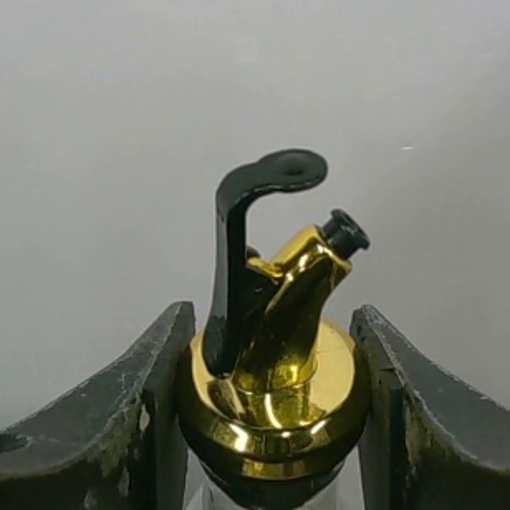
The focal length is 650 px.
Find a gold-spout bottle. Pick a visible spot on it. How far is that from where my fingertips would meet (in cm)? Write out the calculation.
Where the fingertips would meet: at (272, 322), depth ≈ 14.9 cm
Gold-spout bottle: at (272, 383), depth ≈ 11.3 cm
Ahead = object depth - fingertip depth = 11.3 - 14.9 = -3.6 cm
Right of the fingertips ≈ 0.1 cm
Down from the fingertips ≈ 0.6 cm
Distance = √(ahead² + right² + down²) = √((-3.6)² + 0.1² + 0.6²) = 3.7 cm
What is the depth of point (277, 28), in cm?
29.2
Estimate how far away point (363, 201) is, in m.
0.35
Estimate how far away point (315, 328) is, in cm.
11.2
